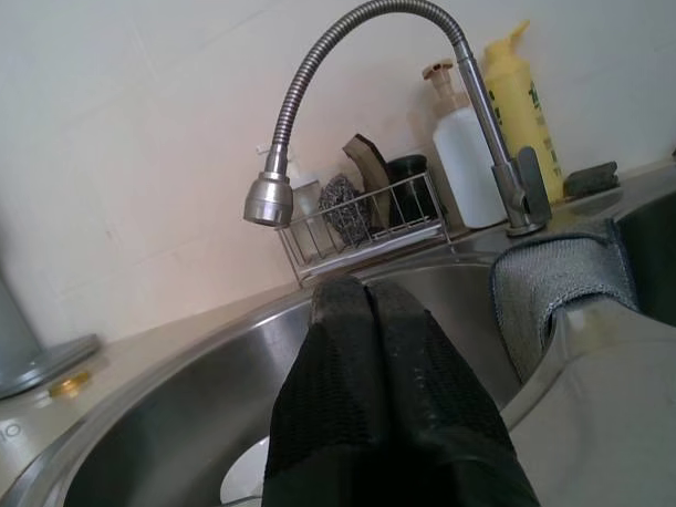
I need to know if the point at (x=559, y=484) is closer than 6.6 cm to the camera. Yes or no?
no
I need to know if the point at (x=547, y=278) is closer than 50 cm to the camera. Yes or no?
yes
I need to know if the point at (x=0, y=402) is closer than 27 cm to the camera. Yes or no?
no
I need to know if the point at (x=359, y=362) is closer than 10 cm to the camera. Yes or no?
yes
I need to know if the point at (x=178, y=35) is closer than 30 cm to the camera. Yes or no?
no
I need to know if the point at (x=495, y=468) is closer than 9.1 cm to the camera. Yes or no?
yes
